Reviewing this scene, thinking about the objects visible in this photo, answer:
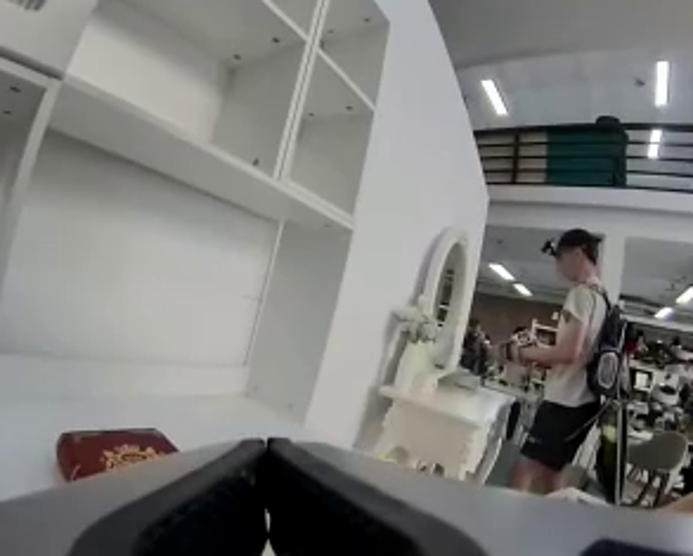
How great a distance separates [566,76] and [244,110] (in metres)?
5.643

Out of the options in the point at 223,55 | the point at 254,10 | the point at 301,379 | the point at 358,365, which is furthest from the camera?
the point at 358,365

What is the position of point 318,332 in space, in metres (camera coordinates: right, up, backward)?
(-0.068, -0.135, -0.884)

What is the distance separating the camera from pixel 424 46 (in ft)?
5.269

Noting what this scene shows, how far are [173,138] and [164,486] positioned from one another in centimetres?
51.1

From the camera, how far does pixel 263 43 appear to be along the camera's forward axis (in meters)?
0.663

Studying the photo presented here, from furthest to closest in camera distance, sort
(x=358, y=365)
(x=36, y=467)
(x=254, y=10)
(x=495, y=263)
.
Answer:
(x=495, y=263)
(x=358, y=365)
(x=254, y=10)
(x=36, y=467)

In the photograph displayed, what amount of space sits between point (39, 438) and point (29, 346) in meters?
0.217

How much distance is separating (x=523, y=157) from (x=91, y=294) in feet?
15.736

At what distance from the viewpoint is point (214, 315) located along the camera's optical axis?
86.6 centimetres

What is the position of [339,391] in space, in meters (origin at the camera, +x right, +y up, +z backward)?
(-0.019, -0.446, -1.386)

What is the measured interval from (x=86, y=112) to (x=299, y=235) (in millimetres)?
631

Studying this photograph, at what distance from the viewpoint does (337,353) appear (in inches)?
51.97

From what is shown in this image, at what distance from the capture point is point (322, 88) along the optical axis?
2.667 ft

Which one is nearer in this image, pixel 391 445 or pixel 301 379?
pixel 301 379

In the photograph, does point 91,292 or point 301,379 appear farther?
point 301,379

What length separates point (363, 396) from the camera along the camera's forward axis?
1556mm

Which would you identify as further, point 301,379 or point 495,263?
point 495,263

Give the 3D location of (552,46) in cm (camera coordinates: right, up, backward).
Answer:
(283.9, 294.5, -407.9)

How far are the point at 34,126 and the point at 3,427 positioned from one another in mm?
448

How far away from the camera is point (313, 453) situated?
10.0 centimetres

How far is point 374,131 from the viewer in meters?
0.903

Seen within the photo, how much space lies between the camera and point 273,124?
0.655 metres
